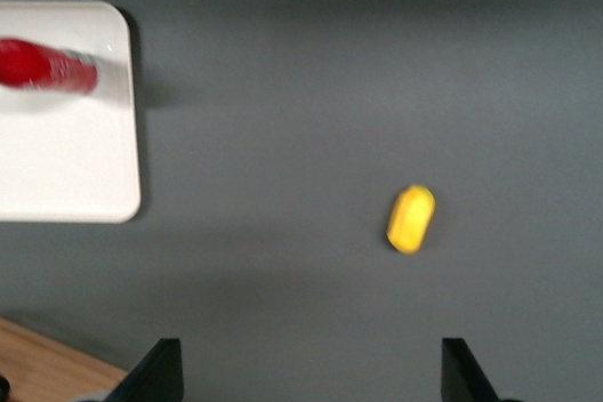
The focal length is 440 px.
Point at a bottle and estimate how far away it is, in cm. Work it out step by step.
Position in the image: (21, 64)
Edges: (27, 88), (33, 42)
Span in the image = sqrt((33 - 27)**2 + (88 - 42)**2) = 46 px
Actual span ~ 4.3 cm
Depth = focal length * actual span / span in the image = 440 * 4.3 / 46 = 41.1 cm
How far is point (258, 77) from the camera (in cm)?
53.5
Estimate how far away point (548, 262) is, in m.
0.577
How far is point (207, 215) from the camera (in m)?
0.566
